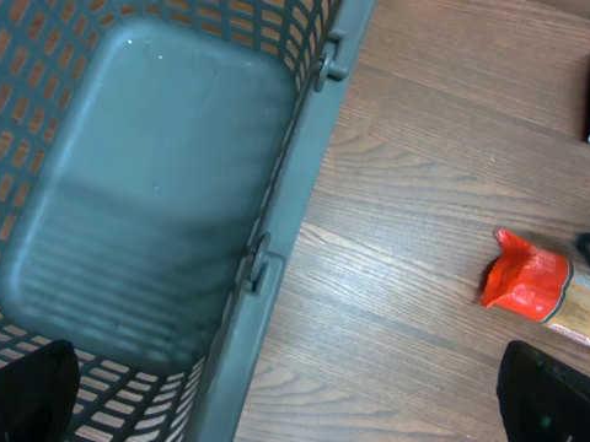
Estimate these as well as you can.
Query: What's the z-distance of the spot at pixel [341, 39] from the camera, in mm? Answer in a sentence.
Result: From where the picture was taken, the spot at pixel [341, 39] is about 182 millimetres away.
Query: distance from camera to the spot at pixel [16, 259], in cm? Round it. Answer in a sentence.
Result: The spot at pixel [16, 259] appears at a camera distance of 40 centimetres.
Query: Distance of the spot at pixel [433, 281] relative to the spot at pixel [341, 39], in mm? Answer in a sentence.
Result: The spot at pixel [341, 39] and the spot at pixel [433, 281] sit about 339 millimetres from each other.
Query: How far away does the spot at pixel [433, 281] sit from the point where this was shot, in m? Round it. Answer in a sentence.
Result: The spot at pixel [433, 281] is at a depth of 0.45 metres.
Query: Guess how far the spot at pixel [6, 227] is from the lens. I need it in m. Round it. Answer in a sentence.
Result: Along the camera's viewing axis, the spot at pixel [6, 227] is 0.38 metres out.
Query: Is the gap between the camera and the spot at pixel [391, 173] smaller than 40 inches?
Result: Yes.
